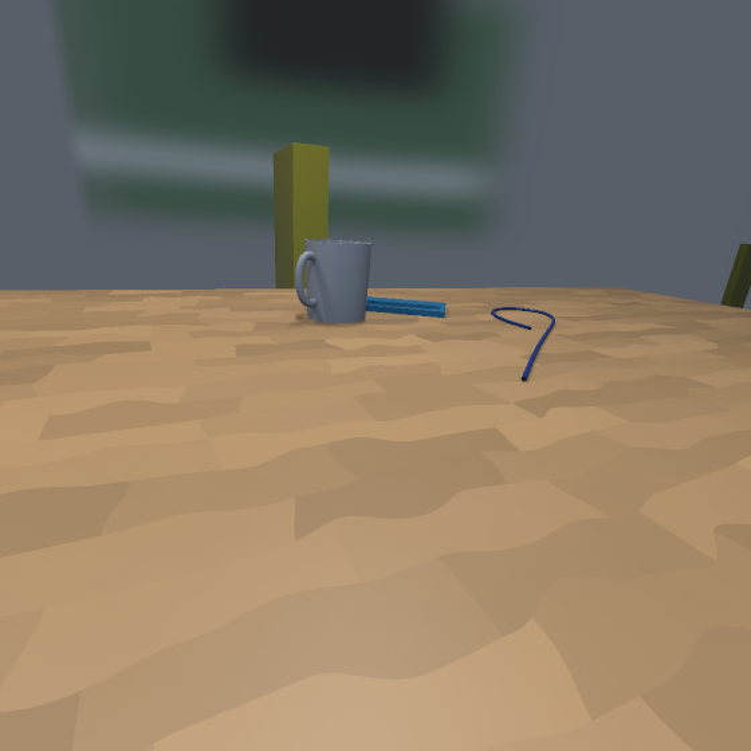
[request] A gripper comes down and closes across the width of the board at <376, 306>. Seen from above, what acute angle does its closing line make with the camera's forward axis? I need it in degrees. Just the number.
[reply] 9
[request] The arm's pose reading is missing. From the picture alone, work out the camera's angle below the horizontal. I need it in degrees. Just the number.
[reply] 19
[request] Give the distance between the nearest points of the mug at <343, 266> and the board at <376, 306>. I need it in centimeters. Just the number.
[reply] 1.9
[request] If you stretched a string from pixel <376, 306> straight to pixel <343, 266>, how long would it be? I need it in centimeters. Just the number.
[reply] 11.9
